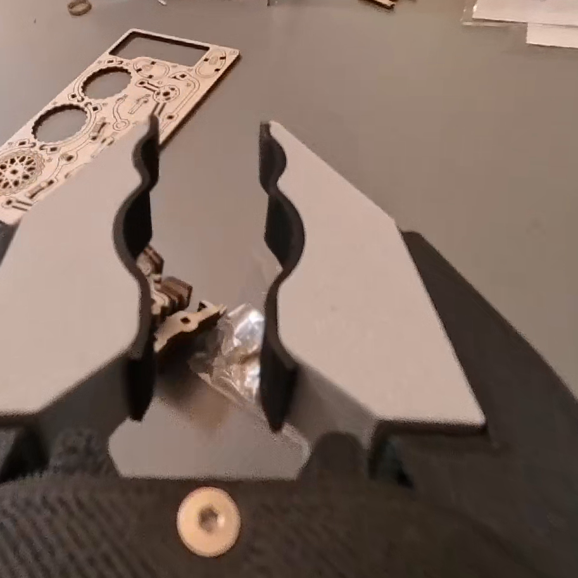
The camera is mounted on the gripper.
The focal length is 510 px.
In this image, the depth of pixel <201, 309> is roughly 20.0 centimetres.
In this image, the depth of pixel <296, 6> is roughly 31.7 centimetres.
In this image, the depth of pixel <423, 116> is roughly 25.5 centimetres.
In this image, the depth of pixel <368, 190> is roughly 23.4 centimetres.
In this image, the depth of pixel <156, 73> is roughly 28.6 centimetres.
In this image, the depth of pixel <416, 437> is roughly 7.0 centimetres.
